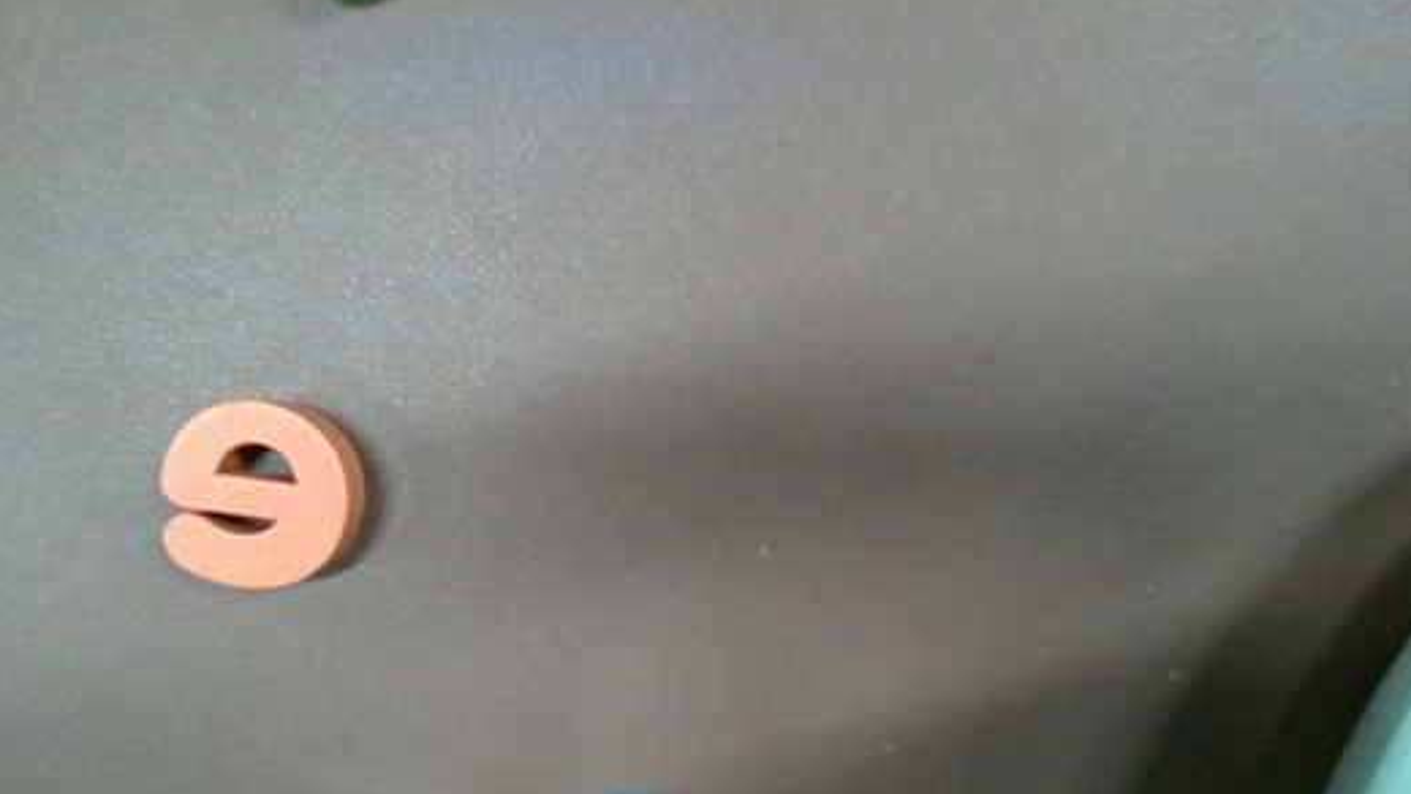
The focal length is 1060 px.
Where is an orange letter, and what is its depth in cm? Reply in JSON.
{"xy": [265, 498], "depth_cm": 14.1}
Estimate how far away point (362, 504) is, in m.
0.146
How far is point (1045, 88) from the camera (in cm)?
14.2
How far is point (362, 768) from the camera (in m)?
0.155
